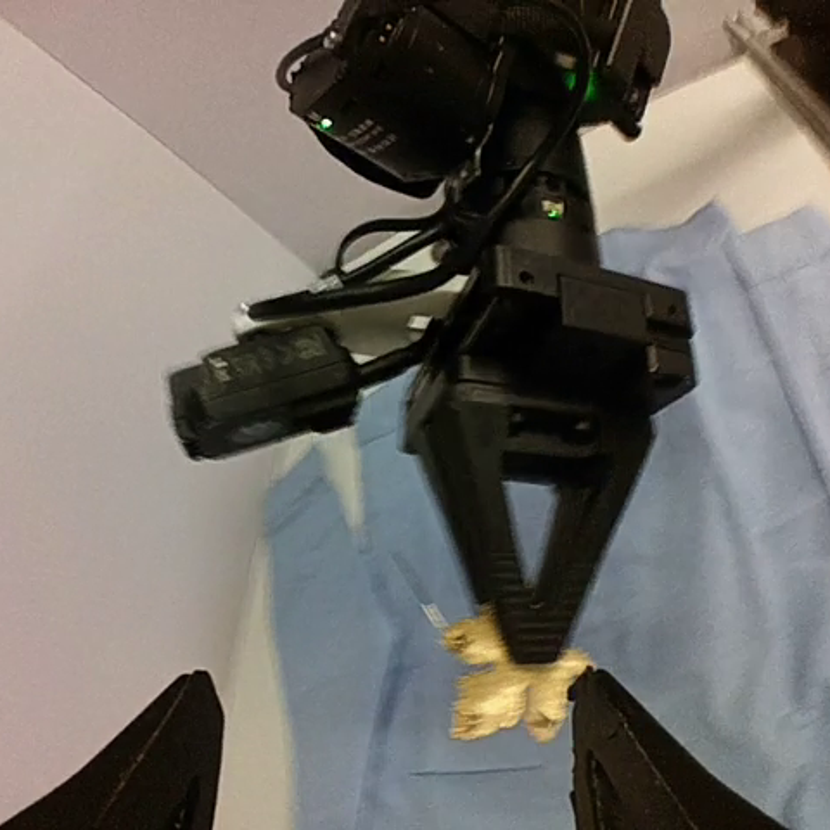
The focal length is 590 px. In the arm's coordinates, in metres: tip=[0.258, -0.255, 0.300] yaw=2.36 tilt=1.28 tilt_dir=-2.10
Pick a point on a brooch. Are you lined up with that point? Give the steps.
Brooch: pixel (514, 690)
Spot straight below the gripper: (720, 762)
Offset right in the picture ≈ -0.013 m
Offset up in the picture ≈ 0.018 m
Picture right, in the arm's axes = (cos(yaw), sin(yaw)) = (cos(2.36), sin(2.36)) = (-0.710, 0.704)
Picture up, in the arm's axes = (-sin(yaw), cos(yaw)) = (-0.704, -0.710)
Move = offset right × picture right + offset up × picture up = -0.013 × (-0.710, 0.704) + 0.018 × (-0.704, -0.710) = (-0.003, -0.022) m
New position = tip + move = (0.258, -0.255) + (-0.003, -0.022) = (0.255, -0.277) m
Distance to move = √((-0.003)² + (-0.022)²) = 0.022 m
Lined up (within 0.02 m)? 0.022 ≥ 0.02, so no
